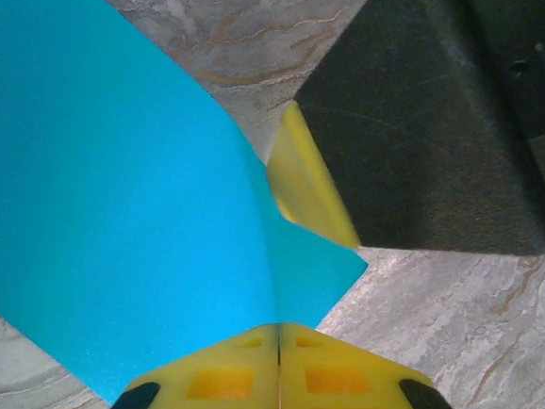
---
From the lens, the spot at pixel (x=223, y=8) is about 145 mm away.
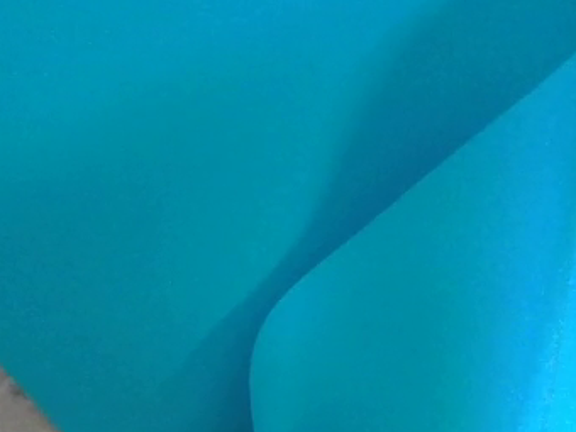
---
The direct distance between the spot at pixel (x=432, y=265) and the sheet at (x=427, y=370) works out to 15 mm.
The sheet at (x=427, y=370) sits 97 mm from the camera.
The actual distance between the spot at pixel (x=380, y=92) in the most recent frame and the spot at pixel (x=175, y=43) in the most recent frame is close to 30 mm.
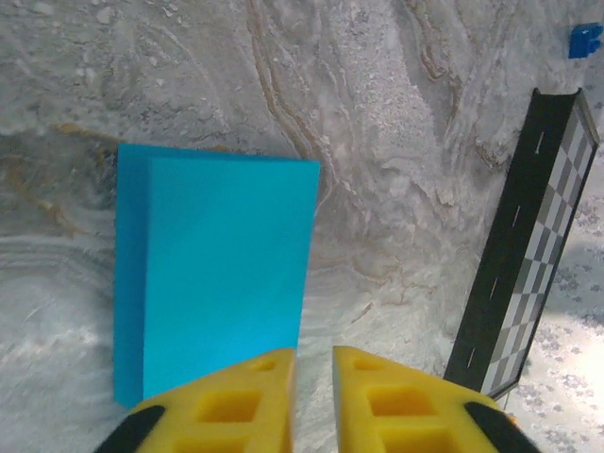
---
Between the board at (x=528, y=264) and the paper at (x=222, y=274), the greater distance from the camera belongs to the board.
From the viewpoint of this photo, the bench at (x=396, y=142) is 240 mm away.
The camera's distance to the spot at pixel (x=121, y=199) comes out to 124 mm.
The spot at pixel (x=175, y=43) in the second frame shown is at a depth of 87 mm.
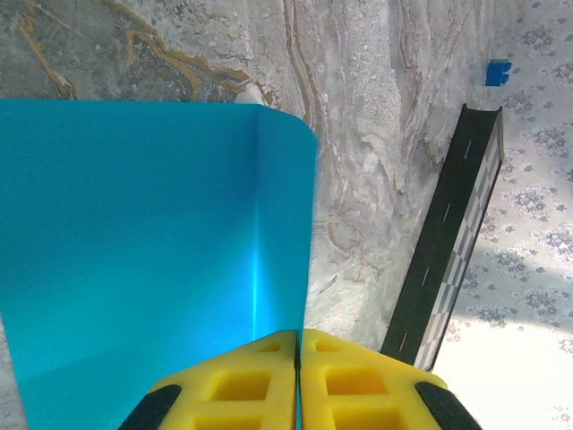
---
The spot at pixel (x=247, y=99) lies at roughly 141 mm from the camera.
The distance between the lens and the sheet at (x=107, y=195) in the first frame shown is 129 mm.
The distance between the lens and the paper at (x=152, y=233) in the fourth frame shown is 117 mm.
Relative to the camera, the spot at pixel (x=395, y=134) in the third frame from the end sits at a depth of 97 mm.
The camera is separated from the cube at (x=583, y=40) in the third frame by 432 mm.
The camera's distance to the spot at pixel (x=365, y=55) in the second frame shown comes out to 96 mm.
